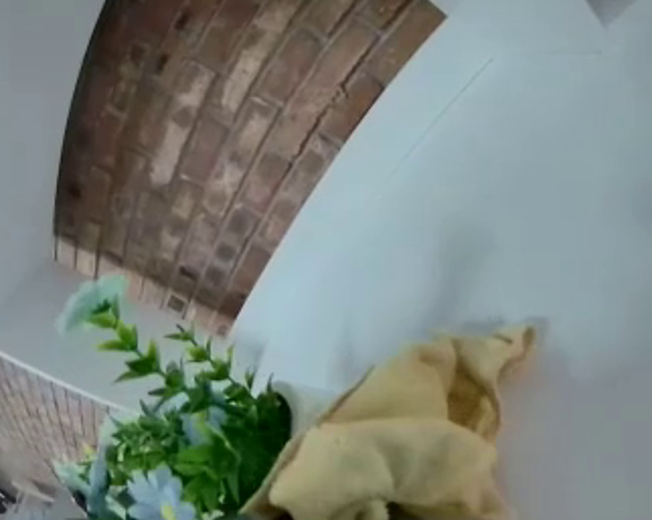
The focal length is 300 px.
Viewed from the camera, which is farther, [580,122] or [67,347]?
[67,347]

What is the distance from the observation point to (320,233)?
524mm

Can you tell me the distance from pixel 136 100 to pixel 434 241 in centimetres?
54.8

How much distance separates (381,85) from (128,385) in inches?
25.46

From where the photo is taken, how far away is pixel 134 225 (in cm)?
60.6

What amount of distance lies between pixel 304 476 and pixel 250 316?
1.843 feet

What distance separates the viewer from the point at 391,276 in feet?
1.001

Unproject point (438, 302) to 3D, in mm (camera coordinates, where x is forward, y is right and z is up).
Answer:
(222, 85, -29)

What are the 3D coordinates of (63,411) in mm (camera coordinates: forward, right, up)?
(965, -1130, -549)

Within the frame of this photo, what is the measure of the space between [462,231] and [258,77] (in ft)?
1.395

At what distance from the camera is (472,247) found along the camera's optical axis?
223mm

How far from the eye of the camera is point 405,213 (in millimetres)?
355

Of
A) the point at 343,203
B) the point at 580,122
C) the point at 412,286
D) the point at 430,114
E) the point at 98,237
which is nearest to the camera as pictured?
the point at 580,122

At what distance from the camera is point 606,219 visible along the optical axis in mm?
125

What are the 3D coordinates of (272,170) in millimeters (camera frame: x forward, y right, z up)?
(561, -94, 160)

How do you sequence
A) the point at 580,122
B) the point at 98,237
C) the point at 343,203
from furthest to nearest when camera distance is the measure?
the point at 98,237
the point at 343,203
the point at 580,122

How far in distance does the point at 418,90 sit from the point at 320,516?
0.486 m

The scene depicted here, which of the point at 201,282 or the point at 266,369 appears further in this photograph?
the point at 201,282

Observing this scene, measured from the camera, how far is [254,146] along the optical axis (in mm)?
543

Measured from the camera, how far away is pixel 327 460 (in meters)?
0.080

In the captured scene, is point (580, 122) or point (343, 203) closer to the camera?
point (580, 122)

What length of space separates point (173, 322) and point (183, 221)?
210 millimetres

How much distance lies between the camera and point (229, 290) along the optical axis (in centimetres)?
68.3
